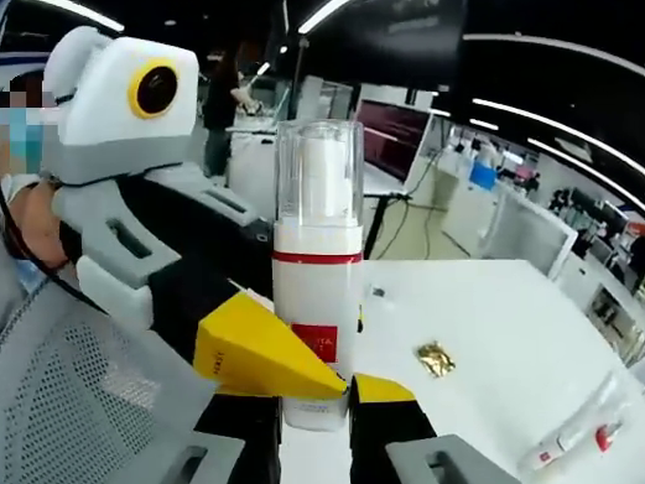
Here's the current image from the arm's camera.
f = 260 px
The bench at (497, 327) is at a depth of 46.7 cm.
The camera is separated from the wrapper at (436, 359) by 36.4 cm.
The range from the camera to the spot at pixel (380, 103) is 75.9 cm.
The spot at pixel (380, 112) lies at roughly 76.0 cm from the camera.
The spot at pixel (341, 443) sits 22.8 cm from the camera.
